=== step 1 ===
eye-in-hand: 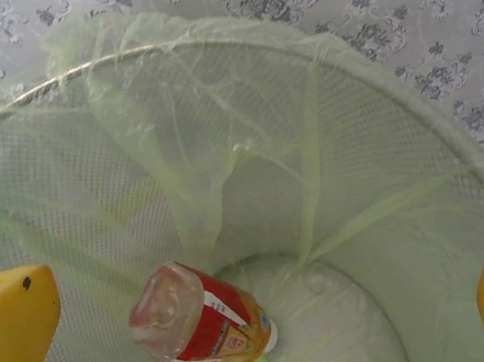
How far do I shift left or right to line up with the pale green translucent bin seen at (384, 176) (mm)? Estimate: 53 mm to the right.
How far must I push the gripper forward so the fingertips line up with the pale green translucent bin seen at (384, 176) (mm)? The pale green translucent bin seen at (384, 176) is 92 mm ahead.
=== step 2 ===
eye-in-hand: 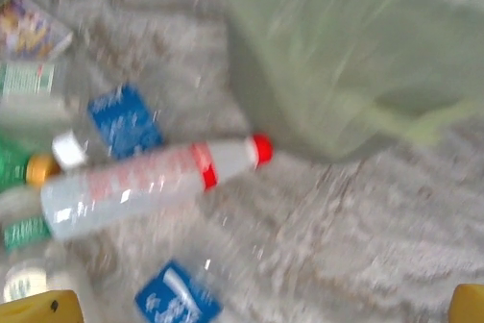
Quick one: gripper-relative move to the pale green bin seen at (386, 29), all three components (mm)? Move 44 mm to the right, 58 mm up and 74 mm forward.
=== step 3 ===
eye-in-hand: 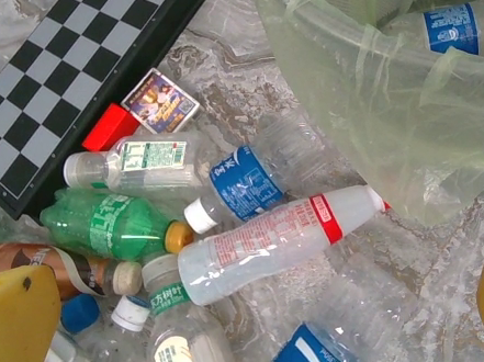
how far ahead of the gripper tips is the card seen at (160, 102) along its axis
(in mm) Still 392 mm.
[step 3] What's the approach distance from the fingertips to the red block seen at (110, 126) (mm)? It's 373 mm.
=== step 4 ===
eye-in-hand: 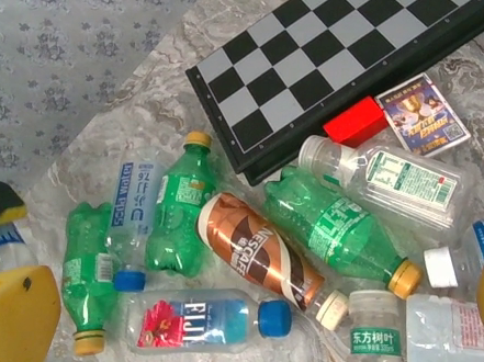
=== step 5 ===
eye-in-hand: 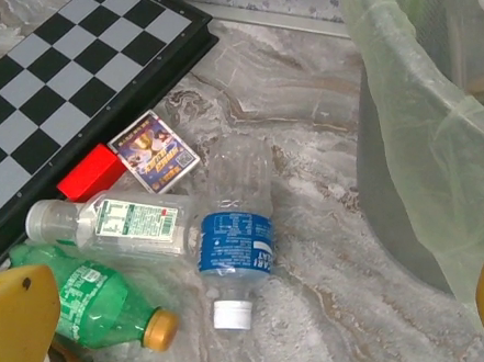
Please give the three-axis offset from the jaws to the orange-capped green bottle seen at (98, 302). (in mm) To get to the orange-capped green bottle seen at (98, 302): 131 mm to the left, 202 mm down and 175 mm forward.
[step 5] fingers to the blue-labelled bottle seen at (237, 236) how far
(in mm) 262 mm from the fingertips.
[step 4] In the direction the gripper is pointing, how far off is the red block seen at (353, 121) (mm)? 336 mm.
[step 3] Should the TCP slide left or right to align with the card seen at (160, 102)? Left for the card seen at (160, 102).
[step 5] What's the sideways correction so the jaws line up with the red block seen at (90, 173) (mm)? Roughly 174 mm to the left for the red block seen at (90, 173).
